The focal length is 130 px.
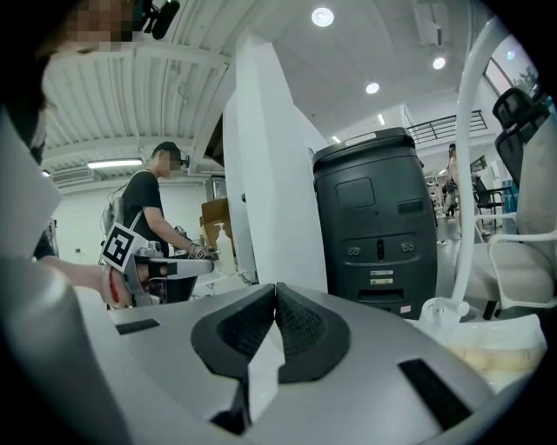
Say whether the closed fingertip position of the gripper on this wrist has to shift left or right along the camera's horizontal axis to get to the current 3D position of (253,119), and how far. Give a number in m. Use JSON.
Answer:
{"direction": "left", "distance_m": 0.099}

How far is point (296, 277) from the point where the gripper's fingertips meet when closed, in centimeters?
37.6

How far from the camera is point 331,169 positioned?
1.884 feet

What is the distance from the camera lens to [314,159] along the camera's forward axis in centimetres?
57.3

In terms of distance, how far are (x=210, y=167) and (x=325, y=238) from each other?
3.259 m

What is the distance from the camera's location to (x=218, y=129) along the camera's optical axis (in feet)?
6.157

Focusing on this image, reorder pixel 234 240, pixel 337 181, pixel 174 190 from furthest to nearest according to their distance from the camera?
pixel 174 190
pixel 234 240
pixel 337 181

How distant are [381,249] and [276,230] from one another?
0.449m

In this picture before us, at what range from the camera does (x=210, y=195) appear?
86.80 inches

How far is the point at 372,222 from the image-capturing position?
478 mm

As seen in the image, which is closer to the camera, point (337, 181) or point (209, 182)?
point (337, 181)

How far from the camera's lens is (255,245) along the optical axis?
0.552m

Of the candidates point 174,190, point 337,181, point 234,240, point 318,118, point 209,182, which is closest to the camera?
point 337,181

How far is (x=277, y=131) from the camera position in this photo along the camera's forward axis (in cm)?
48.4

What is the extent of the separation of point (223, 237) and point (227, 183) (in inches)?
36.95

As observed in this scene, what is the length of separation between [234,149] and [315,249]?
139.5 cm

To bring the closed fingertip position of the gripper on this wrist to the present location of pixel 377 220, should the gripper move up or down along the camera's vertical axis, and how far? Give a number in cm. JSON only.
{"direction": "up", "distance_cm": 6.3}

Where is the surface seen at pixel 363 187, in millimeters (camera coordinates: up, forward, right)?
(151, 491, 367)

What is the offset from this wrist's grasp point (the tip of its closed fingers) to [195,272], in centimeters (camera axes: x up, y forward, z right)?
(-2.7, 7.6, -12.5)

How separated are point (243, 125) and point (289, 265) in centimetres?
68.4

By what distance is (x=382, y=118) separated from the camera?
3112 mm

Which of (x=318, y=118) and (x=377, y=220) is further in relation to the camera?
(x=318, y=118)

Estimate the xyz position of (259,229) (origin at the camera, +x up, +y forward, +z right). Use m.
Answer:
(-0.029, 0.511, -0.070)

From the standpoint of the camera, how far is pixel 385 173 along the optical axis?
0.431 meters

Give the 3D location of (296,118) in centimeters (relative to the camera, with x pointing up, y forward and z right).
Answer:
(57.3, 60.6, 10.4)

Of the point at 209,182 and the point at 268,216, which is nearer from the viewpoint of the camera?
the point at 268,216

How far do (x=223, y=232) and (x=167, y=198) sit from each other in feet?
10.252
